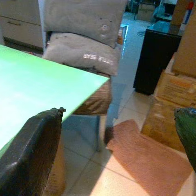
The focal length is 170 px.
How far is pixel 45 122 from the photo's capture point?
0.255 ft

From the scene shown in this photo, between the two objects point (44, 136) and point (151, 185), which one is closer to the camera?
point (44, 136)

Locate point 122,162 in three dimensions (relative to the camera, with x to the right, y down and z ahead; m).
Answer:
(0.134, 0.356, 0.906)

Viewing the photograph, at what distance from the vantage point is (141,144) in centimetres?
99.7

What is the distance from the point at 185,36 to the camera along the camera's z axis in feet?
2.405

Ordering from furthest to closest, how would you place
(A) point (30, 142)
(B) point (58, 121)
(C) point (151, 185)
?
1. (C) point (151, 185)
2. (B) point (58, 121)
3. (A) point (30, 142)

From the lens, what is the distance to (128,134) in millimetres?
1065

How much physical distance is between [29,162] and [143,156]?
0.968 m

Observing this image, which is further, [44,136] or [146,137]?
[146,137]

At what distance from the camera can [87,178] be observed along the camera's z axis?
83.9 centimetres

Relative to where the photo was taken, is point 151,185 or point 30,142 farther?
point 151,185

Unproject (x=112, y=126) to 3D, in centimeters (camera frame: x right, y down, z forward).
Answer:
(9.9, 19.7, 112.2)

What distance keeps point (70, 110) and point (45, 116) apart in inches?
12.20

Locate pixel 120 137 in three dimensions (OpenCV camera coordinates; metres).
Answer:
(0.144, 0.251, 1.044)

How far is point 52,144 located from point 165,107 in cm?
87.4

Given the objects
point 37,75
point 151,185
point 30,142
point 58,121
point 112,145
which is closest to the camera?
point 30,142

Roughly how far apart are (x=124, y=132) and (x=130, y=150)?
142 millimetres

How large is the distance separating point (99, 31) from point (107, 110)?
42.3cm

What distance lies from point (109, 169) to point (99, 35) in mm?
715

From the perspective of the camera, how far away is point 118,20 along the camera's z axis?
85.5cm

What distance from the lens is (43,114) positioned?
8.5 cm

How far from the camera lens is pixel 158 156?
3.057 ft

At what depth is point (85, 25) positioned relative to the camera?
34.24 inches
